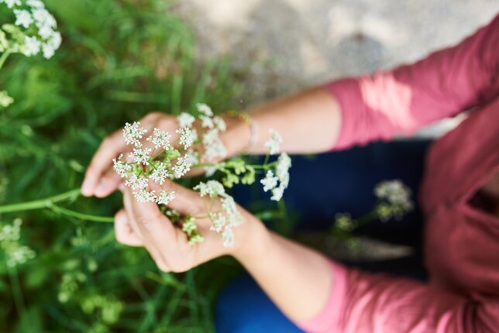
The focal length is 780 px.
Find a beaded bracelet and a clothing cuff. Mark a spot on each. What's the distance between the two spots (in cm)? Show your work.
Beaded bracelet: at (249, 122), depth ≈ 84.9 cm
Clothing cuff: at (347, 108), depth ≈ 94.9 cm
Gap across the image ≈ 12.2 cm
Depth gap = 94.9 − 84.9 = 10.0 cm
Straight-line distance = √(gap across the image² + depth gap²) = √(12.2² + 10.0²) = 15.8 cm
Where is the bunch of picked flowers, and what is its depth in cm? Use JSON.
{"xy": [192, 158], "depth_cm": 70.6}
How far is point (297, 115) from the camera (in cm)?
91.9
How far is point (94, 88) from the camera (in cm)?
120.2
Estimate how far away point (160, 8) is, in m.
1.26
